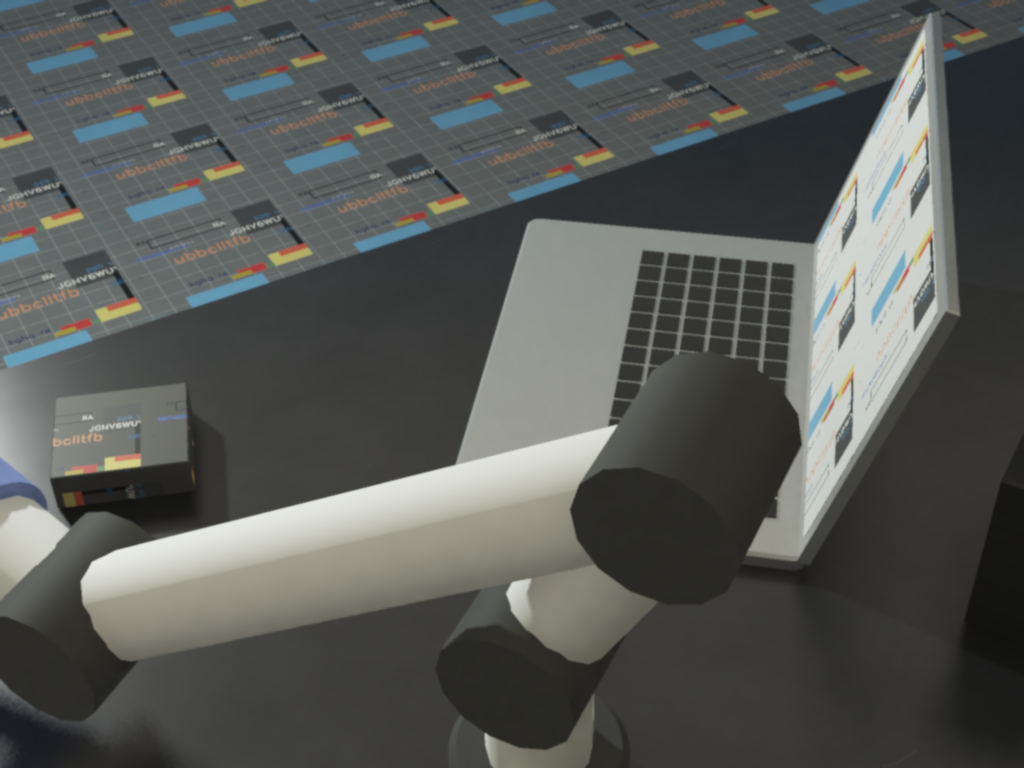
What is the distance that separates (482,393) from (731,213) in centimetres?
29.6

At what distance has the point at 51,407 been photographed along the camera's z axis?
1.05m

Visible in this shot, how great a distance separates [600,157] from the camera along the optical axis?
256.7cm

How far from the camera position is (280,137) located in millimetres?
2625

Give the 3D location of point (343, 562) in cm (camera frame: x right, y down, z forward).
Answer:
(-7.3, 7.7, 67.8)

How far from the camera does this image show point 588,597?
0.67 meters

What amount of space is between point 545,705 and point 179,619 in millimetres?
173

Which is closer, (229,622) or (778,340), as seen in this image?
(229,622)

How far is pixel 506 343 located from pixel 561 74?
1.78 meters

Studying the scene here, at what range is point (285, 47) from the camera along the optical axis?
9.392 feet

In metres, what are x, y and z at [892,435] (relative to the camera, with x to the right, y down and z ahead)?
(0.248, 0.034, 1.022)

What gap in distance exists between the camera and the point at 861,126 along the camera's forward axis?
1315mm

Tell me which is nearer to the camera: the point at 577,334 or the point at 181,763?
the point at 181,763

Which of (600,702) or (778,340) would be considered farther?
(778,340)

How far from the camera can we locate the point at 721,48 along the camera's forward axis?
2843 millimetres

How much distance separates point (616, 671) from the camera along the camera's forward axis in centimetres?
87.5

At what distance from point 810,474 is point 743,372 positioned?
1.121ft
